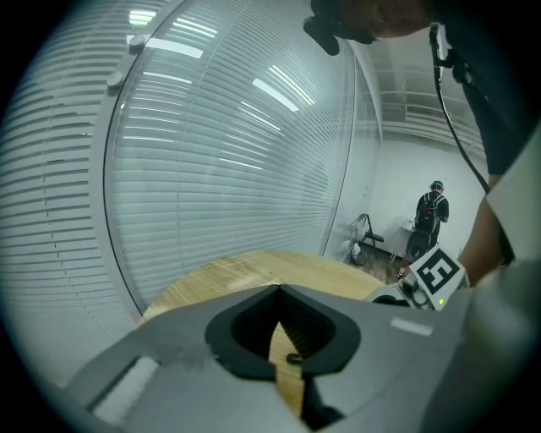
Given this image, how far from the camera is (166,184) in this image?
0.695ft

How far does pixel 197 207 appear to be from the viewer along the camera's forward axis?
27.1 cm

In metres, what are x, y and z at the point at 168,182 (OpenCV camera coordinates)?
(-0.213, -0.074, 0.213)

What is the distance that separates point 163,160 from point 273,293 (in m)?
0.293

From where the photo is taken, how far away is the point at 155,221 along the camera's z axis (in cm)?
21.7

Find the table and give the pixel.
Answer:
[254, 267]

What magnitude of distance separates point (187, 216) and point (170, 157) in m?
0.133

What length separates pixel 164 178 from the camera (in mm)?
204

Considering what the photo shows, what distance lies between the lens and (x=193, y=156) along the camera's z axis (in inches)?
8.95

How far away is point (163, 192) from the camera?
0.212 metres

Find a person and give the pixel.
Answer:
[430, 215]

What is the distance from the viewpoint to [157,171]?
7.51 inches

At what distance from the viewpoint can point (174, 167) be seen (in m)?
0.210

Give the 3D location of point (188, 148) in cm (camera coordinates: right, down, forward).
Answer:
(-17.4, -14.4, 21.3)
